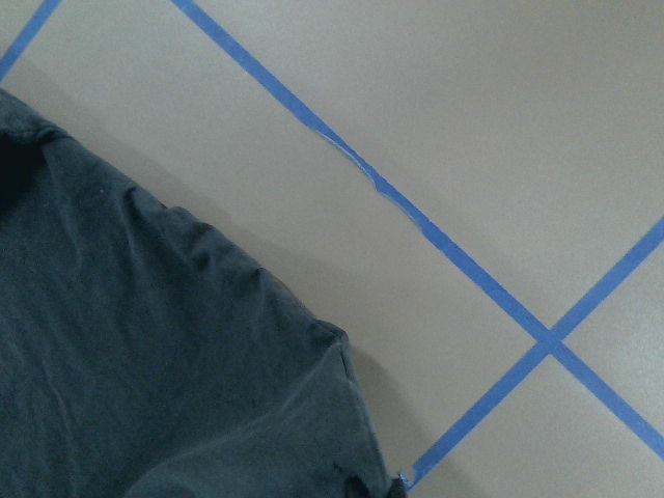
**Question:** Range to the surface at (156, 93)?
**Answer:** The camera is 32 centimeters from the surface at (156, 93).

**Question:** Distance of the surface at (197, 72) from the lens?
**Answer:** I'd say 32 centimeters.

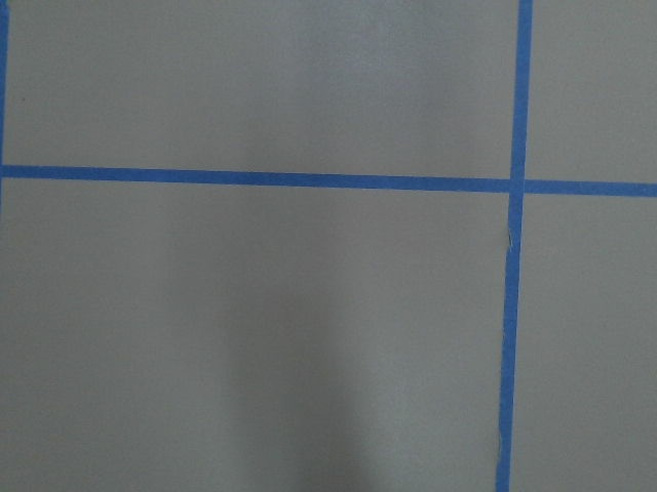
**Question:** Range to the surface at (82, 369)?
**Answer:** The camera is 37 centimeters from the surface at (82, 369).

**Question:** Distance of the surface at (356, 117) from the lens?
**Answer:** I'd say 36 centimeters.

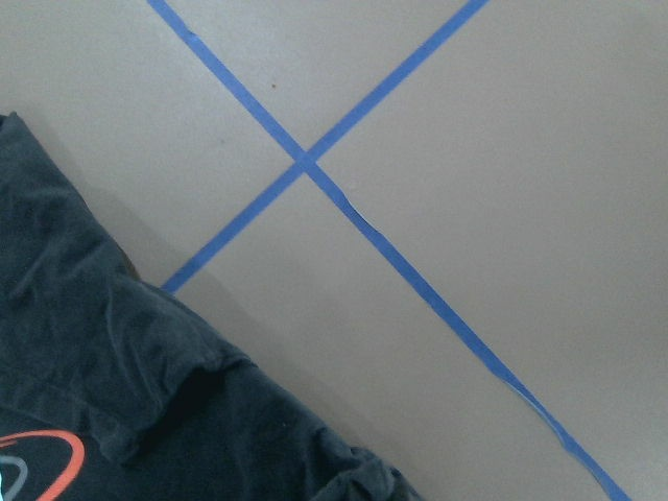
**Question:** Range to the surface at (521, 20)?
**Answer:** The camera is 35 centimeters from the surface at (521, 20).

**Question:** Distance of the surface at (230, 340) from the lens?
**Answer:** I'd say 33 centimeters.

